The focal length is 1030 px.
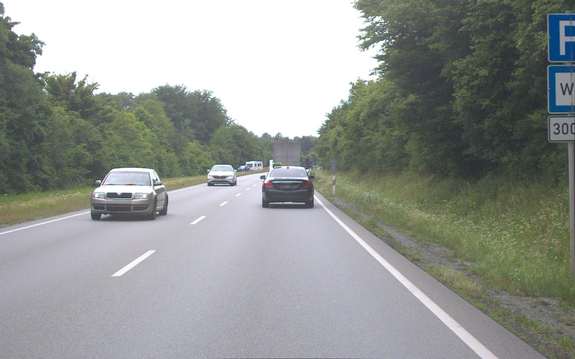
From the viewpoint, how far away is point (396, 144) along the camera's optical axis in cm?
6510

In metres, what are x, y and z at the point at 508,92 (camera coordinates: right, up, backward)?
(6.51, 2.42, -29.93)

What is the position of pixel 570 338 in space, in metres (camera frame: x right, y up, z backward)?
(2.58, -1.47, -9.29)

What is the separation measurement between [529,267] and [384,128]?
58.3 meters

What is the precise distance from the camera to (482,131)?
34.3m

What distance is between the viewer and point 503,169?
114 ft

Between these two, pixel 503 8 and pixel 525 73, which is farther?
pixel 503 8

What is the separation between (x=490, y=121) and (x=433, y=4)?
5.22 metres

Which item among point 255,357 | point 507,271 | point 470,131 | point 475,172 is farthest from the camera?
point 475,172

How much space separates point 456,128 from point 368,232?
14.4 m

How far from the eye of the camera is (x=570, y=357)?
26.5ft

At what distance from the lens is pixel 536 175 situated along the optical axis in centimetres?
2989

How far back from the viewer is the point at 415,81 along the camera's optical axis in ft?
123

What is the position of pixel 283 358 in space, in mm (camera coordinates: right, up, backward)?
(-20, -1459, -8251)

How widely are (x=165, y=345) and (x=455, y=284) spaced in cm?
549

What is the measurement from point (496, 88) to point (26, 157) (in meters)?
40.6

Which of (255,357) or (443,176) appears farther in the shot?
(443,176)

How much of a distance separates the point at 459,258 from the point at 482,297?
558 centimetres

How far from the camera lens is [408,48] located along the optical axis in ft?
126

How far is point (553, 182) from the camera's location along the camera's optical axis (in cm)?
2778

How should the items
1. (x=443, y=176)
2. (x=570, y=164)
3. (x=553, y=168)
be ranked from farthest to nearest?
1. (x=443, y=176)
2. (x=553, y=168)
3. (x=570, y=164)

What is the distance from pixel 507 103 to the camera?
31.7 meters

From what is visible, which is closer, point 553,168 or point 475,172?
point 553,168
